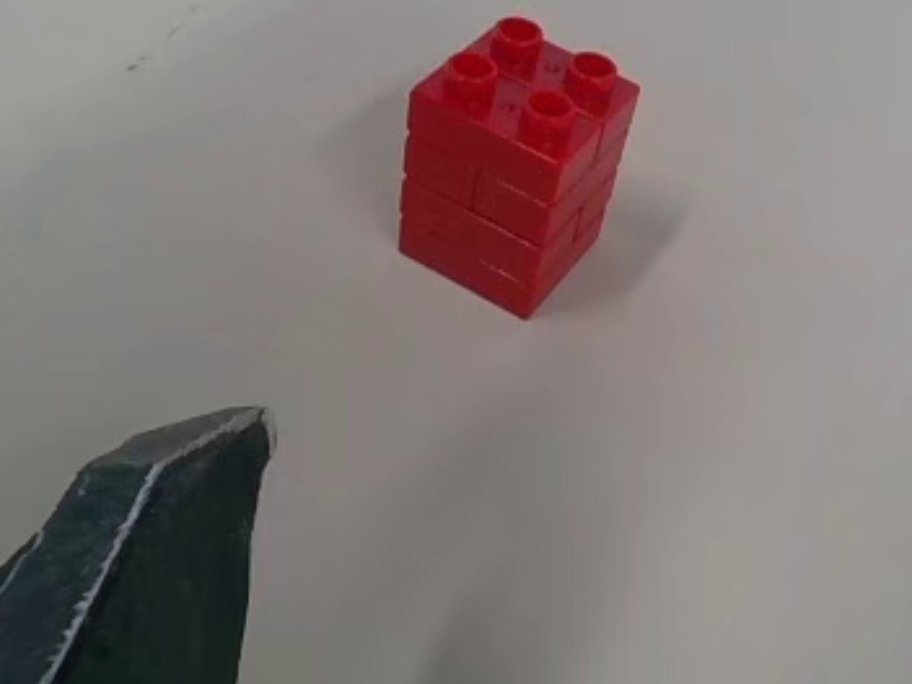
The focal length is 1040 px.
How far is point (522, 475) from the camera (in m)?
0.164
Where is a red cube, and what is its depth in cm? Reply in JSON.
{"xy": [516, 161], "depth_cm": 17.1}
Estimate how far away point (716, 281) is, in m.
0.203
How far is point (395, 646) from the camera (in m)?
0.139
